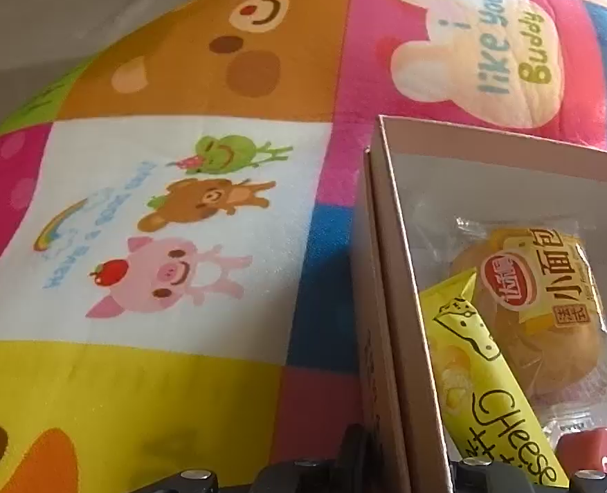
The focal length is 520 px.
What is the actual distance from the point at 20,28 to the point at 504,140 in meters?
0.843

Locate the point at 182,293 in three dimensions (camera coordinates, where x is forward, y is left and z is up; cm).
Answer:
(21.2, 5.1, -1.8)

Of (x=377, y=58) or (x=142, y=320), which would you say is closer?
(x=142, y=320)

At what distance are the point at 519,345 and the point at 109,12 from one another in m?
0.800

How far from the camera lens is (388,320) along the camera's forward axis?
0.422 feet

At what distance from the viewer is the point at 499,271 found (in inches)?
6.99

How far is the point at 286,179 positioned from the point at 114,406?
0.150 m

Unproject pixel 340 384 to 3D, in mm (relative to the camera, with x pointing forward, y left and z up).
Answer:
(178, -13, -48)

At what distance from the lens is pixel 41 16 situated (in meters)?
0.748

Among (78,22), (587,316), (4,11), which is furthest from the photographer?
(4,11)

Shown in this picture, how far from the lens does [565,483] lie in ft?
0.379

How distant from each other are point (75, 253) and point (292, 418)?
0.149 meters

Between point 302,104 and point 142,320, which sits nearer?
point 142,320

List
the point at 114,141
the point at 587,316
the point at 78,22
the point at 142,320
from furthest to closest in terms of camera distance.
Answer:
1. the point at 78,22
2. the point at 114,141
3. the point at 142,320
4. the point at 587,316

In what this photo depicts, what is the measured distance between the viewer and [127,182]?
1.026 ft

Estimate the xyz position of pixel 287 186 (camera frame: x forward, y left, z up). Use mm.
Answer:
(270, 9, 31)

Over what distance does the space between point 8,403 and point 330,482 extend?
0.146 m

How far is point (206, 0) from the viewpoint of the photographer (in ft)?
1.300

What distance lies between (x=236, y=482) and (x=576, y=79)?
354mm

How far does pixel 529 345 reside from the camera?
160 millimetres

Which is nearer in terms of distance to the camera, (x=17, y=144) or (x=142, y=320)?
(x=142, y=320)

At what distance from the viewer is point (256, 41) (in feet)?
1.130

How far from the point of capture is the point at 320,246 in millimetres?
232
